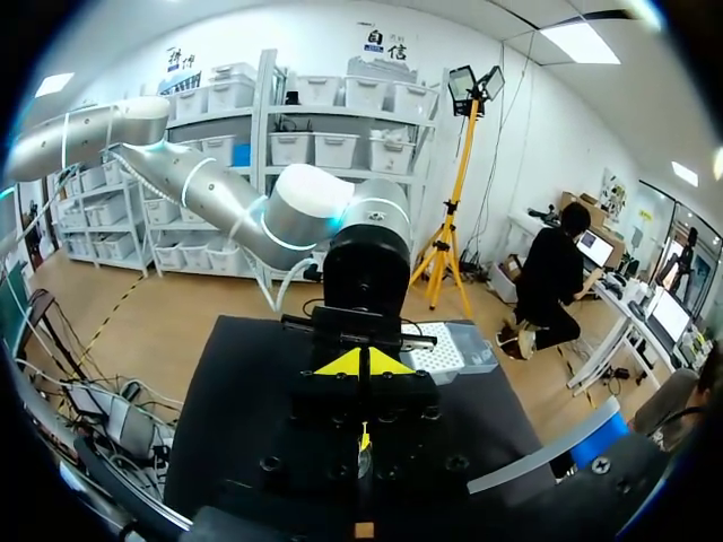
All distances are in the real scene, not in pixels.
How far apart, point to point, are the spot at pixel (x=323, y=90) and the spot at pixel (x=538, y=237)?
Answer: about 1.71 m
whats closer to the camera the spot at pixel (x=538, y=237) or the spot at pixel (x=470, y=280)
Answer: the spot at pixel (x=538, y=237)
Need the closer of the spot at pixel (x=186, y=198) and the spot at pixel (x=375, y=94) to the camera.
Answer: the spot at pixel (x=186, y=198)
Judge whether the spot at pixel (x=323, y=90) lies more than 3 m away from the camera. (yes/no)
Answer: no
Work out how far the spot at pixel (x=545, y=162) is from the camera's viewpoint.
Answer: about 2.00 m
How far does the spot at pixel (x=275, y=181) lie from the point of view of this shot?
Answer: about 1.77 m
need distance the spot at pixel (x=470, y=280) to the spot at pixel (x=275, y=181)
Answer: about 2.10 m
